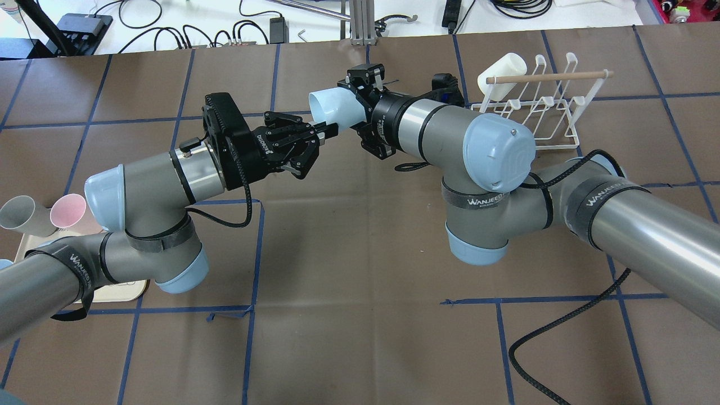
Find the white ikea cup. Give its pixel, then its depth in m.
(509, 64), 0.817 m
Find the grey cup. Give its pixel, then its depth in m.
(20, 213), 0.859 m
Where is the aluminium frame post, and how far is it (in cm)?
(362, 12), 97.1 cm
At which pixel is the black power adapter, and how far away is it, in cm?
(279, 30), 120.2 cm
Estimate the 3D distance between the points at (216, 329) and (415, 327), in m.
0.395
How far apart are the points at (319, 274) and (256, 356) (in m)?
0.197
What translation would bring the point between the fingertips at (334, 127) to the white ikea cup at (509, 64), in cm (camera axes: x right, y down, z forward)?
34.9, -17.2, 21.3
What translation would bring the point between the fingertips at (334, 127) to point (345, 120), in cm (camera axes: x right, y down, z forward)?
1.6, -1.1, 0.5
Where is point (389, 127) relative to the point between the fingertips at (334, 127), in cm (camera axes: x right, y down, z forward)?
7.8, 1.9, -9.5
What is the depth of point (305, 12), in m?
1.238
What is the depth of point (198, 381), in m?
0.744
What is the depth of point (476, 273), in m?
0.801
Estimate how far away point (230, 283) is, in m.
0.823
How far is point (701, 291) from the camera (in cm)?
31.0
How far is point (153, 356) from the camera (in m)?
0.767
